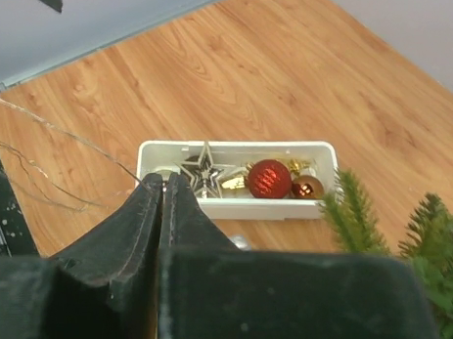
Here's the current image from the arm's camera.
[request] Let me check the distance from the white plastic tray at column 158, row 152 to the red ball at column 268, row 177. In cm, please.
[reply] Approx. 15.8 cm.
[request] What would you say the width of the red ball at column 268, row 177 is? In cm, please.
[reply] Approx. 5.7 cm.
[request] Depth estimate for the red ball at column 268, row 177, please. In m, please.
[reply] Approx. 0.547 m.
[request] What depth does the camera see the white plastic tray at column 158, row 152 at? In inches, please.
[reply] Approx. 23.7 in.
